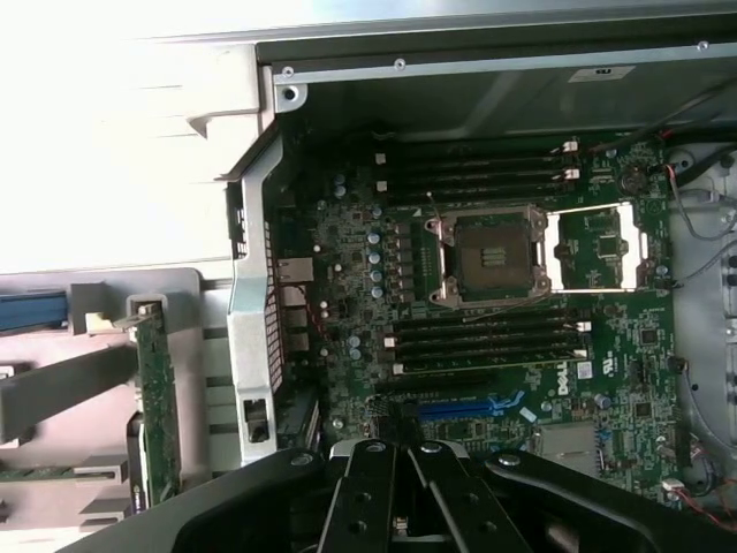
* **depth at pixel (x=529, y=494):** 0.094 metres
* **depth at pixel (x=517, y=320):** 0.352 metres
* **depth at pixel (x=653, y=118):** 0.327 metres
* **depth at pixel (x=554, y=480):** 0.094 metres
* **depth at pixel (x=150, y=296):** 0.325 metres
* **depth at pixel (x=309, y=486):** 0.099 metres
